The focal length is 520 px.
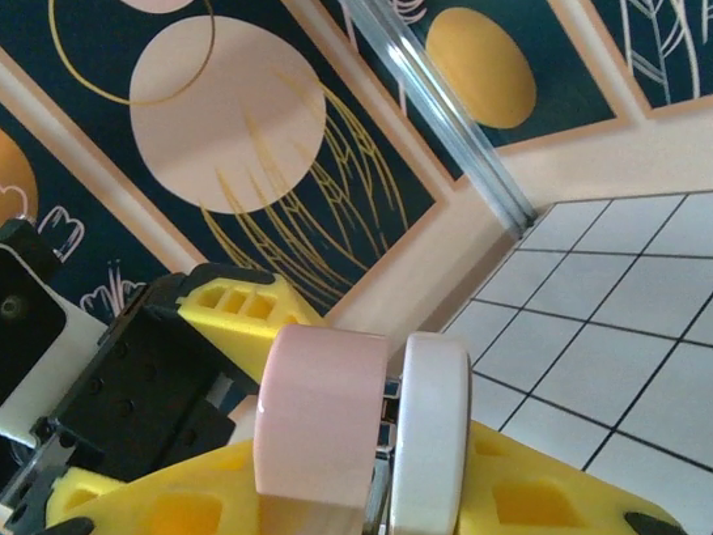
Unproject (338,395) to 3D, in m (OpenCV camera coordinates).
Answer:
(-0.002, 0.017, 0.067)

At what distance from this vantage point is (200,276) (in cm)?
20.4

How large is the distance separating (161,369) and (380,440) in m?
0.16

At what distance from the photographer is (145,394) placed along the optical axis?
198 millimetres

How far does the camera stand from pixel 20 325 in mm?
165

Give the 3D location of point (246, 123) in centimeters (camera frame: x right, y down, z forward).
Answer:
(-14.6, -19.0, 67.9)

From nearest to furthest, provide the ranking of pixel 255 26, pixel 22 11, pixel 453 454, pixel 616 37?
pixel 453 454 < pixel 616 37 < pixel 22 11 < pixel 255 26

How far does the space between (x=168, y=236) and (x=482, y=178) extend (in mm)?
470

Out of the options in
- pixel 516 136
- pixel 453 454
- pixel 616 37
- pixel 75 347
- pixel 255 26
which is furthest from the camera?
pixel 516 136

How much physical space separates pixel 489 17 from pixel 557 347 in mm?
386

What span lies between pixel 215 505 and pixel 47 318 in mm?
138

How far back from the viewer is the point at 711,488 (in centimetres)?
34.5

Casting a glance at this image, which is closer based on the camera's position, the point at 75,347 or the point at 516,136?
the point at 75,347

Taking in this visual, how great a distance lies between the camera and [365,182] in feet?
2.45

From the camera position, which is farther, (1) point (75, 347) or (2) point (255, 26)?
(2) point (255, 26)

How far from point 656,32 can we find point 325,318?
19.74 inches

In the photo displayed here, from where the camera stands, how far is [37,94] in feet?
1.91

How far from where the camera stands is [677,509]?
349 mm

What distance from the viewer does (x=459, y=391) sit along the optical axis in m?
0.07

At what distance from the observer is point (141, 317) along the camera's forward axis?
0.20 metres

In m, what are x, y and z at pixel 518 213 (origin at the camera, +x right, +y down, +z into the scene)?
(0.257, -0.085, 0.827)

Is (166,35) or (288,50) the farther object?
(288,50)

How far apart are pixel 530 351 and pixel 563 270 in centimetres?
13.0
